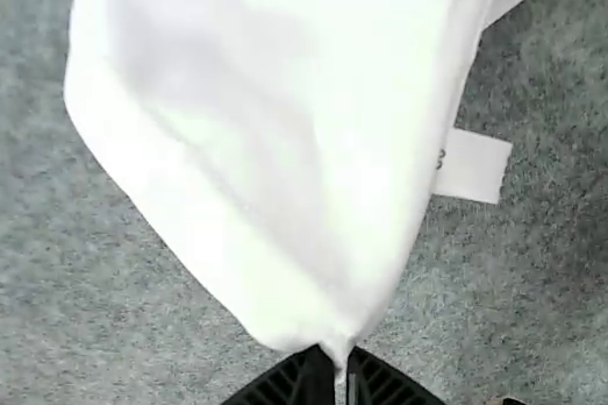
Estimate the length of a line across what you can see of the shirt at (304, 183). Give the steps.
Actual size ~ 12.4 cm
Opposite edges: (117, 183), (500, 183)
Size in pixels = 500 - 117 = 383 px
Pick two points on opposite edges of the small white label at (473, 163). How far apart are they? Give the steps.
Actual size ~ 2.1 cm
Opposite edges: (465, 198), (481, 134)
Size in pixels = sqrt((481 - 465)**2 + (198 - 134)**2) = 66 px
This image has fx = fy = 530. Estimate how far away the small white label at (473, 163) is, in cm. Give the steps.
Distance from the camera = focal length * actual size / size in pixels = 530 * 2.1 / 66 = 16.9 cm
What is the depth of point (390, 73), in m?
0.141
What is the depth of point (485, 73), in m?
0.163
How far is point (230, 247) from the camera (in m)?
0.162
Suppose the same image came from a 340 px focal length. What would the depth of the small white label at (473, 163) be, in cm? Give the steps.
Distance from the camera = focal length * actual size / size in pixels = 340 * 2.1 / 66 = 10.8 cm
